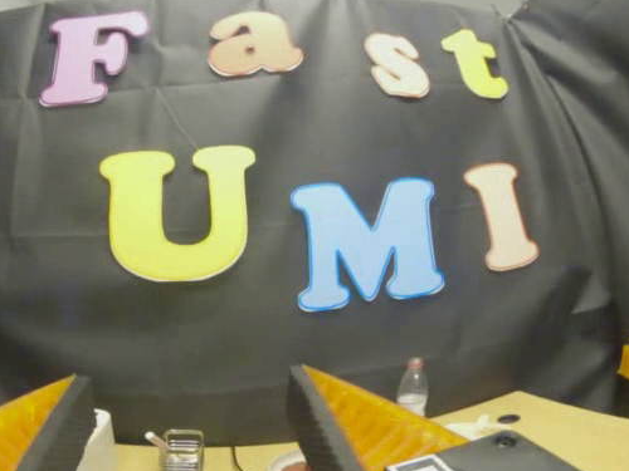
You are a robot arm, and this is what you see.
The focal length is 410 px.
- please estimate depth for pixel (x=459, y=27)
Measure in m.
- 1.332 meters
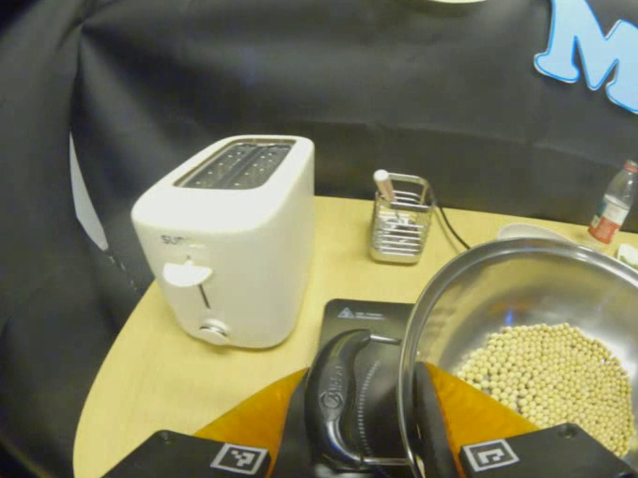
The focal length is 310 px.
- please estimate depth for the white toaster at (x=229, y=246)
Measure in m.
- 0.207 meters
